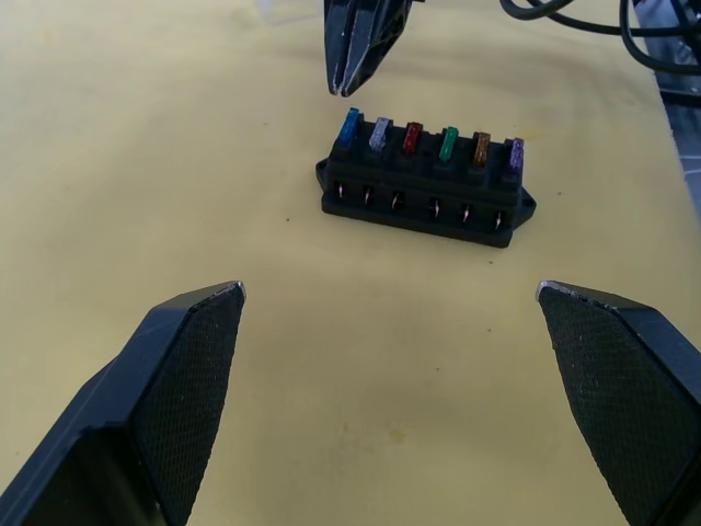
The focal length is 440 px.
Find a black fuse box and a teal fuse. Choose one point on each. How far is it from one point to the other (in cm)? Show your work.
Black fuse box: at (449, 185), depth ≈ 19.5 cm
Teal fuse: at (451, 134), depth ≈ 19.5 cm
Gap across the image ≈ 2.3 cm
Depth gap = 19.5 - 19.5 = 0.0 cm
Straight-line distance = √(gap across the image² + depth gap²) = √(2.3² + 0.0²) = 2.3 cm
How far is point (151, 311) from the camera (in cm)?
7.5
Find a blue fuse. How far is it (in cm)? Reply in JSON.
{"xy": [346, 136], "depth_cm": 20.1}
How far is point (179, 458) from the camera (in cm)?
6.7
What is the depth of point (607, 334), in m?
0.077
